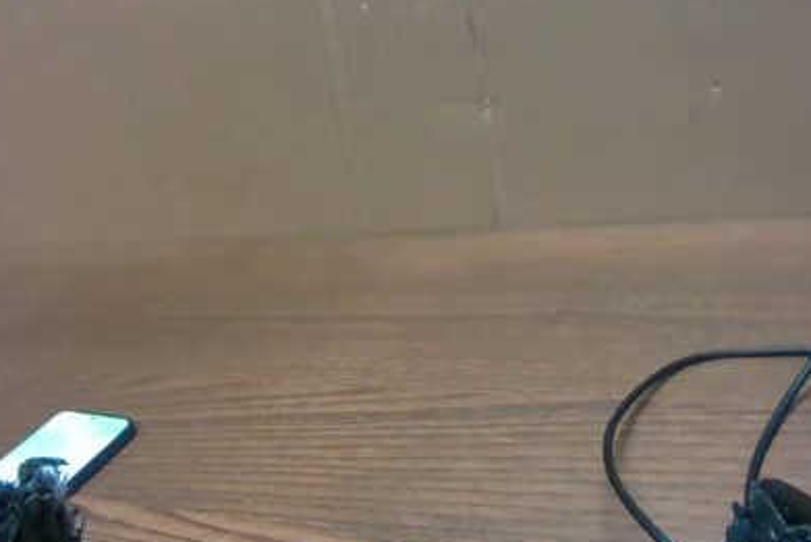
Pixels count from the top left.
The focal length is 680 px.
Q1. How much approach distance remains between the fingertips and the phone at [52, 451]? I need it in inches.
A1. 10.9 in.

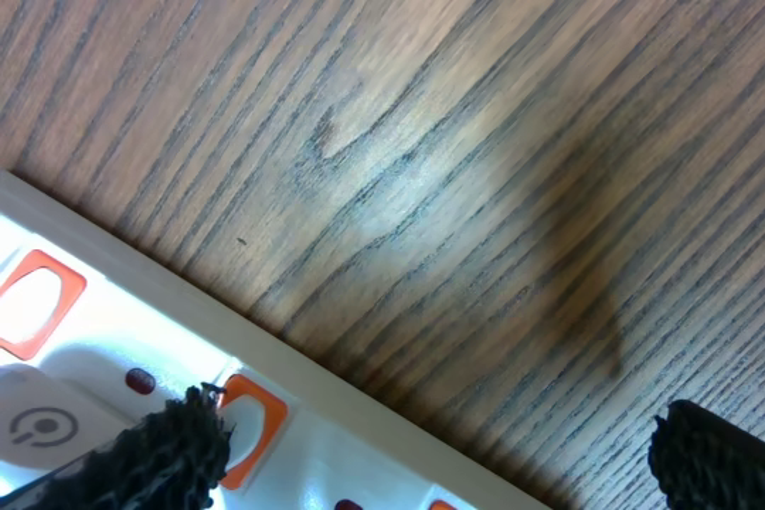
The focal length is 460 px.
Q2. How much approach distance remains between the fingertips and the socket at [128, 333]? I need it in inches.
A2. 0.5 in.

